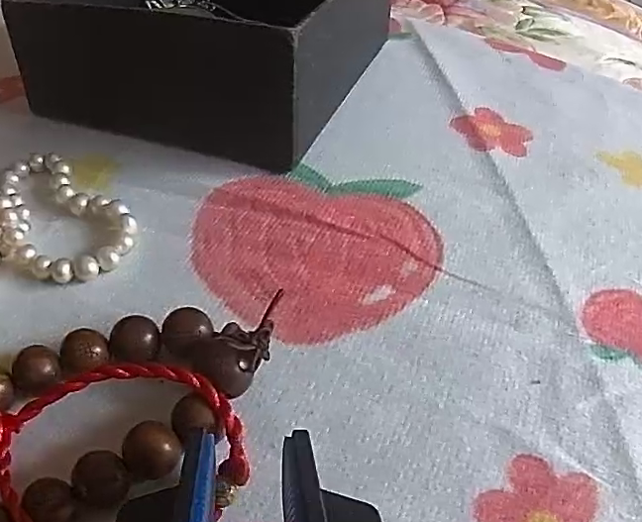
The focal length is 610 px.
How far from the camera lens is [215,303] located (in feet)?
0.57

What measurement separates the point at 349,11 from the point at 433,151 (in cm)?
6.3

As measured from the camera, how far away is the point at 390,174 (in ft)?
0.73

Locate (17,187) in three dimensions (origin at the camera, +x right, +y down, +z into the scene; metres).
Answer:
(-0.113, -0.029, 0.208)

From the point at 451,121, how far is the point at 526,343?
0.12 meters

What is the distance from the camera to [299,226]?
7.85 inches

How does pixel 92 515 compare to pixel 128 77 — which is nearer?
pixel 92 515

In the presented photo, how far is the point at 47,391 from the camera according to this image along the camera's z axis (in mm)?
137

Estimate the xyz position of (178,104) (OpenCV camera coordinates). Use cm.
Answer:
(-5.0, -5.7, 21.3)

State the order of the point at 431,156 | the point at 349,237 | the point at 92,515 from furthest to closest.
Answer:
the point at 431,156, the point at 349,237, the point at 92,515

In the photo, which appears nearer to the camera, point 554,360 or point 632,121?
point 554,360

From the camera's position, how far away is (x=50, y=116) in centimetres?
24.1

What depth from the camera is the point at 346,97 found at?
0.26m

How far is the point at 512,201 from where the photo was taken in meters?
0.22

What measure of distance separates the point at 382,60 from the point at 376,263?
0.14 meters

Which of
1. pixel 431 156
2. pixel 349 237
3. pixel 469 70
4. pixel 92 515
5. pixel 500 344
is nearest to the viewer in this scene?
pixel 92 515

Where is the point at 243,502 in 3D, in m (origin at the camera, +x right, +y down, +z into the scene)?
(-0.017, 0.055, 0.132)

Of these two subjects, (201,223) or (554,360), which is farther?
(201,223)

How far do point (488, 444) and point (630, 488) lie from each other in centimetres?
4.2

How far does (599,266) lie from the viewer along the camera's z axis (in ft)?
0.64

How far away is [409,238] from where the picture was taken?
0.20m

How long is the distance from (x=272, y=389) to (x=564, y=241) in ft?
0.38

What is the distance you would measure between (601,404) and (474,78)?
17.9 cm
